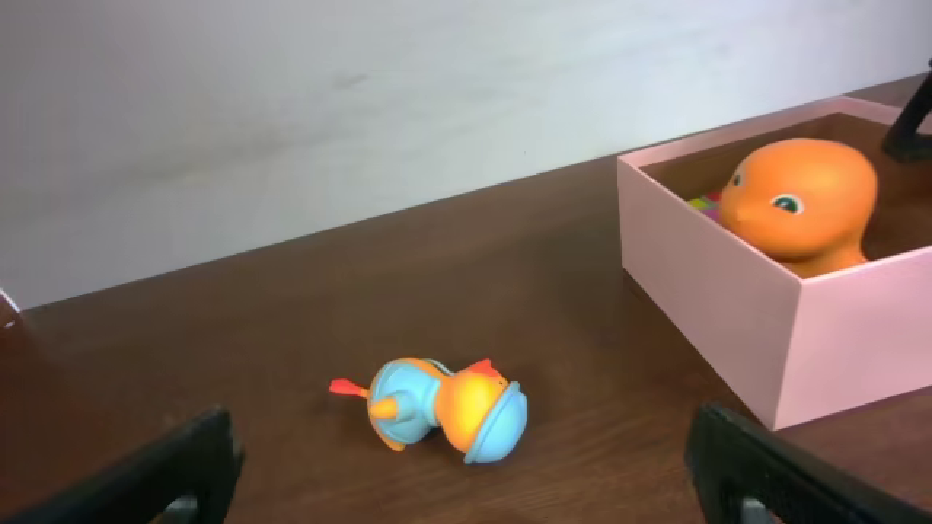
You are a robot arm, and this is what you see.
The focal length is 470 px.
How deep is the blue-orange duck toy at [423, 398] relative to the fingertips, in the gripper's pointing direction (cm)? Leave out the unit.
14.4

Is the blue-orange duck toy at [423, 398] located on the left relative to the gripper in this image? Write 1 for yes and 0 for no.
1

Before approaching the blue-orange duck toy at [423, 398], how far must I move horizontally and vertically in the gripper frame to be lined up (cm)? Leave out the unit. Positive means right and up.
(-2.6, -12.2)

